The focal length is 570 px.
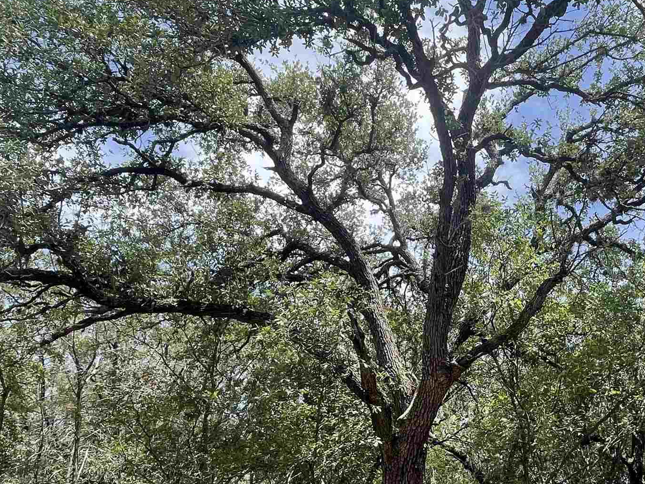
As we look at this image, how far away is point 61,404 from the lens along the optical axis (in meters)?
17.1

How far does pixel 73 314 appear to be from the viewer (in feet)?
32.3

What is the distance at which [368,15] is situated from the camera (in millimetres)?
8417

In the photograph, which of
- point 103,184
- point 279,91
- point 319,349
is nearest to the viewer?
point 319,349

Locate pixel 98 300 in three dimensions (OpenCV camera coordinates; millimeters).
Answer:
(-3166, 906, 8897)

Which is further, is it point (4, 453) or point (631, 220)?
point (4, 453)

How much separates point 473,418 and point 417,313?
2.83 m

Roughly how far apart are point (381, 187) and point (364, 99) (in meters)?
1.82

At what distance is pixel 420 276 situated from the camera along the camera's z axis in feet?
35.4

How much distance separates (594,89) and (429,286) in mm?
4196

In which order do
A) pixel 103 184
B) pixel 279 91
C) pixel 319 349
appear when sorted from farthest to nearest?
pixel 279 91 → pixel 103 184 → pixel 319 349

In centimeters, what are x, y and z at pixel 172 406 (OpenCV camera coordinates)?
(-254, 296, 1040)

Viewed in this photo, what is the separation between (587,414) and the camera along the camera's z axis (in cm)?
920

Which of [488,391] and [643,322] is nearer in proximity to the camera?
[643,322]

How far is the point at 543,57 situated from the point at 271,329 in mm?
6421

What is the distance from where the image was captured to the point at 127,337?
13.4m

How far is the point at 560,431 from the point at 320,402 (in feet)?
13.9

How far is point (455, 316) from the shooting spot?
31.1ft

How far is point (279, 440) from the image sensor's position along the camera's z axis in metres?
9.20

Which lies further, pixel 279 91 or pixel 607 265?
pixel 279 91

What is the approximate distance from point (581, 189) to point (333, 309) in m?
4.70

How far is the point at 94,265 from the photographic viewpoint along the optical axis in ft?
28.9

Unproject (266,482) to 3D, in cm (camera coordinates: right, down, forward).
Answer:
(-114, 543, 1273)
